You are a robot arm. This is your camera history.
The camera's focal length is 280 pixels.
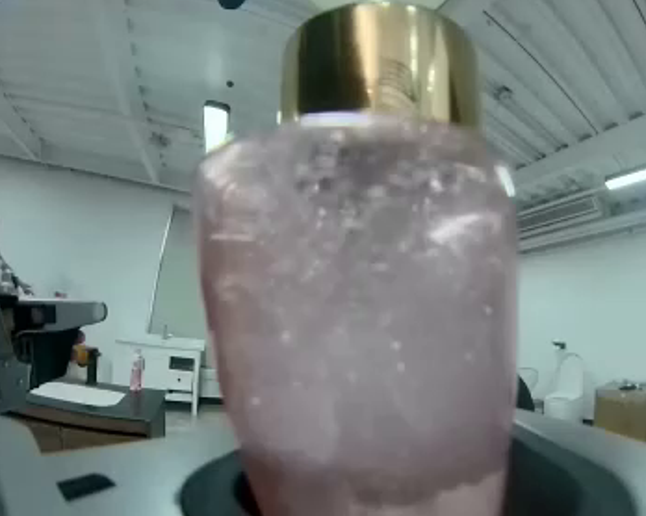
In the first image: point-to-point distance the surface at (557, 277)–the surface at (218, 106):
4.28 m
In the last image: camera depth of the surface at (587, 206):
2.15 m
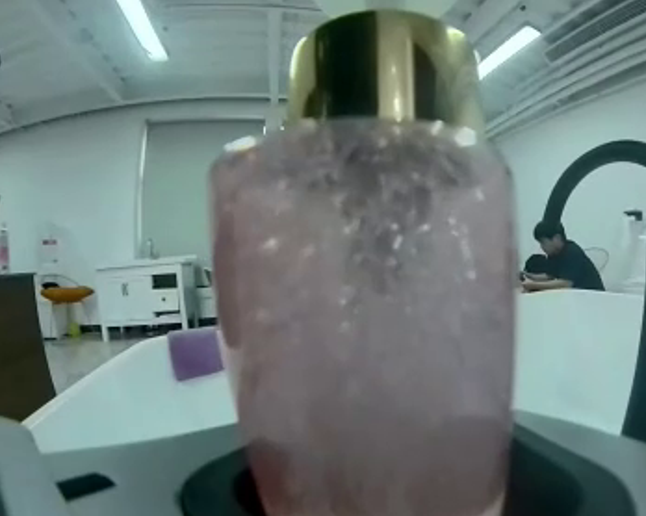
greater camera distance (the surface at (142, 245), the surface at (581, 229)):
the surface at (142, 245)
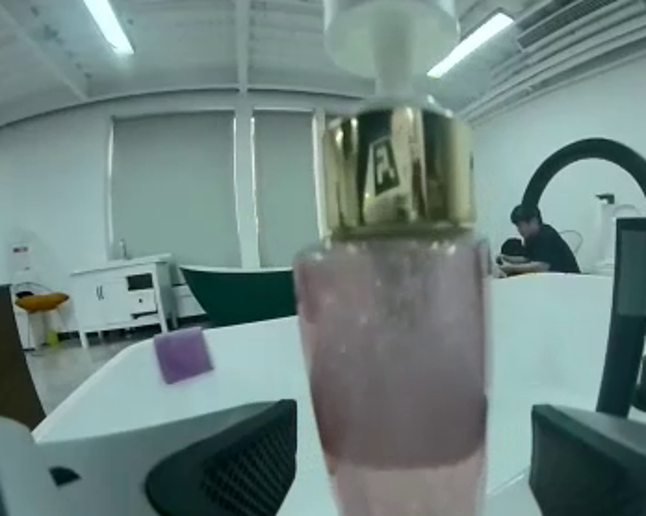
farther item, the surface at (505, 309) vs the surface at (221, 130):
the surface at (221, 130)
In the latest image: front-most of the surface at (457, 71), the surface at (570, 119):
the surface at (570, 119)
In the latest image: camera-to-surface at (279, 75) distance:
3.16 m
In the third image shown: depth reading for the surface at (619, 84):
1.46 m
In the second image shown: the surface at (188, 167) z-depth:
3.54 m
